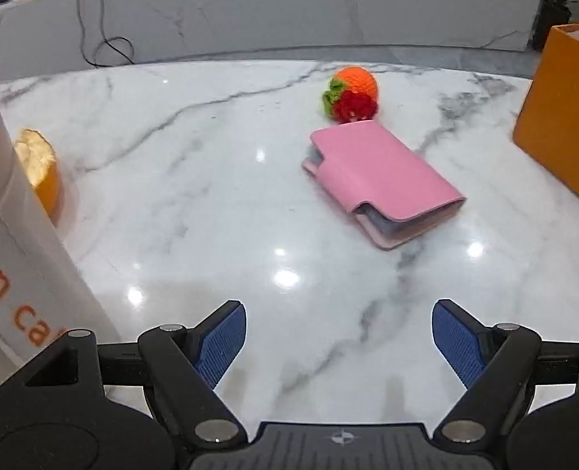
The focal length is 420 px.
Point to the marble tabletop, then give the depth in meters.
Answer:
(206, 225), 0.260 meters

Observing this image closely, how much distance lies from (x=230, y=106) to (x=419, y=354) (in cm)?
25.4

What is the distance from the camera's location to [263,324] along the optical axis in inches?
8.44

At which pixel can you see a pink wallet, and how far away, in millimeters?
(381,185), 255 millimeters

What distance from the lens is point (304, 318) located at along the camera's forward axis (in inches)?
8.55

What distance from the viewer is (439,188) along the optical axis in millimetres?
259

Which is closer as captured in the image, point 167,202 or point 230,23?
point 167,202

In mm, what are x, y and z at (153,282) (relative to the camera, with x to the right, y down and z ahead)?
(-78, 27, 231)

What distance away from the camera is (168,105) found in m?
0.35

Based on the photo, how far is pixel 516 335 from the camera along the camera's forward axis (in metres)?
0.09

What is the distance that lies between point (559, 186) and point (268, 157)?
23.4cm

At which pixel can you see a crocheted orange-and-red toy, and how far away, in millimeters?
[353,94], 312 millimeters

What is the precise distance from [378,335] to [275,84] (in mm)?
260

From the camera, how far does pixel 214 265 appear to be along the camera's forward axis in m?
0.24

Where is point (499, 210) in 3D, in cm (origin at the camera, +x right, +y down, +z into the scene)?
(14.7, -1.6, 26.8)

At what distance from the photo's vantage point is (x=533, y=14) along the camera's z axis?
124.3 cm

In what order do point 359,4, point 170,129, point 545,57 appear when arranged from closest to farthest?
point 545,57 → point 170,129 → point 359,4

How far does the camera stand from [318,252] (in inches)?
9.66

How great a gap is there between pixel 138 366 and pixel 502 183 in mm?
287

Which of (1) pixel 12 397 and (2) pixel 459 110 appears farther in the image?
(2) pixel 459 110
